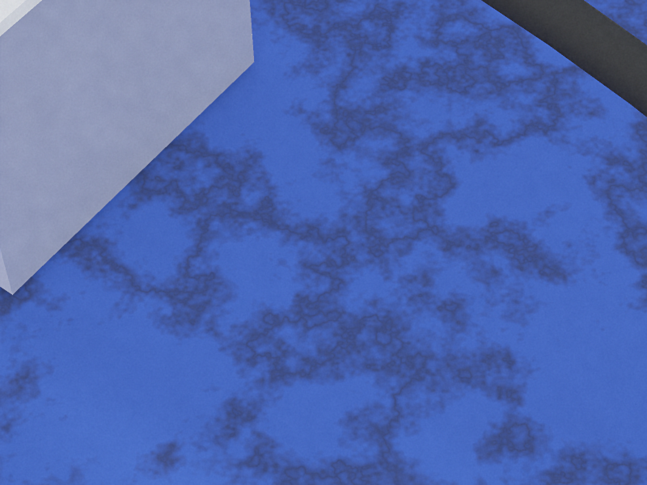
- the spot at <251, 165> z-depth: 60.5 centimeters
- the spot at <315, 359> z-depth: 55.8 centimeters
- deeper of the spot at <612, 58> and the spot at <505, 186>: the spot at <505, 186>
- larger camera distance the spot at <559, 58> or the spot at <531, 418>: the spot at <559, 58>
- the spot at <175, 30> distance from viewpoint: 57.6 centimeters
